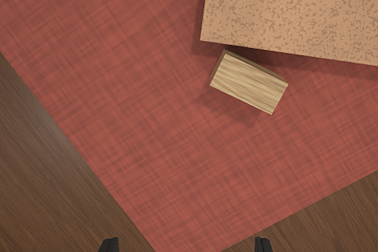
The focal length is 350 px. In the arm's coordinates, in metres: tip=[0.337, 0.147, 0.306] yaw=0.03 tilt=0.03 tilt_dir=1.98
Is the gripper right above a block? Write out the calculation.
Block: pixel (248, 81)
Going straight down, the gripper lands at: (203, 98)
Error right in the image ≈ 0.038 m
Error up in the image ≈ 0.024 m
Image right, in the arm's axes = (cos(yaw), sin(yaw)) = (cos(0.03), sin(0.03)) = (1.000, 0.030)
Image up, in the arm's axes = (-sin(yaw), cos(yaw)) = (-0.030, 1.000)
Move = error right · image right + error up · image up = 0.038 · (1.000, 0.030) + 0.024 · (-0.030, 1.000) = (0.037, 0.025) m
New position = tip + move = (0.337, 0.147) + (0.037, 0.025) = (0.374, 0.172) m
Distance to move = √(0.037² + 0.025²) = 0.045 m
Lined up (within 0.02 m)? 0.045 ≥ 0.02, so no
